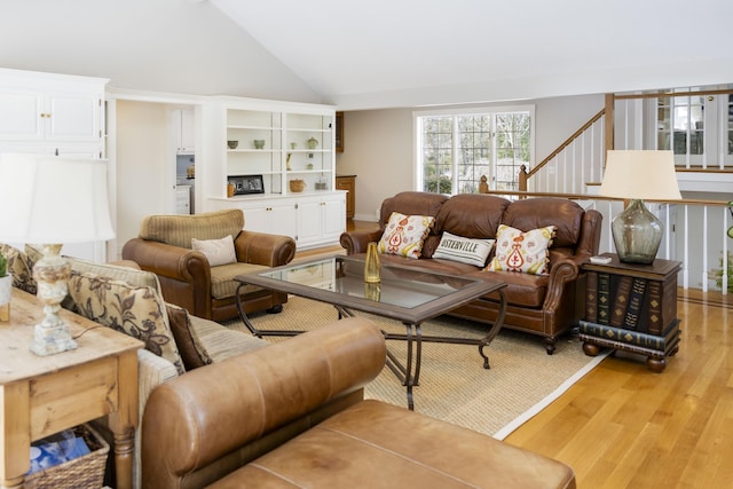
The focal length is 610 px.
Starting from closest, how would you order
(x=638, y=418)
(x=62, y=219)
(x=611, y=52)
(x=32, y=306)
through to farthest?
(x=62, y=219)
(x=32, y=306)
(x=638, y=418)
(x=611, y=52)

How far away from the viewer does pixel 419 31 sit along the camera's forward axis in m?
6.76

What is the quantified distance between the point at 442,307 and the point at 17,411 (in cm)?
224

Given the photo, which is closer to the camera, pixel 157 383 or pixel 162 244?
pixel 157 383

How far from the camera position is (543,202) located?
491cm

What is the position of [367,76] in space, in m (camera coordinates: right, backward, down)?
(0.01, -8.27, -2.27)

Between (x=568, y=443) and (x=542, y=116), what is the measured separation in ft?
23.7

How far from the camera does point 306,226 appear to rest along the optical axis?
28.2 feet

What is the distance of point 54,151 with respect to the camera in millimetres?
5660

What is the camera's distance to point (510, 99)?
7.32 meters

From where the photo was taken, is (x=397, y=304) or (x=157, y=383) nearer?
(x=157, y=383)

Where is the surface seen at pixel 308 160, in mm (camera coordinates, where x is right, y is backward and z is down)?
(-855, -9078, -1236)

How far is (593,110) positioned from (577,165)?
0.88 metres

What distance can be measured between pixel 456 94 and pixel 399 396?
5182 millimetres

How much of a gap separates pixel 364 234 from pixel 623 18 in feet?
10.1

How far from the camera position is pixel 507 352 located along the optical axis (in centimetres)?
426

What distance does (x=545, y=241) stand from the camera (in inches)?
180

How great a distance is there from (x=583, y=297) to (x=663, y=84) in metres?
2.88

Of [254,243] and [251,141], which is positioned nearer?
[254,243]

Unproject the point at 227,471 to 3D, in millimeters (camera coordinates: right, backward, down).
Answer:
(-430, -1896, 700)

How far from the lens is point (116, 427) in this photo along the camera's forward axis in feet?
6.00

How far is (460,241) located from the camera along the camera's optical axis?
5.11 m

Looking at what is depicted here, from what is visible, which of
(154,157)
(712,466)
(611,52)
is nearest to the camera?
(712,466)
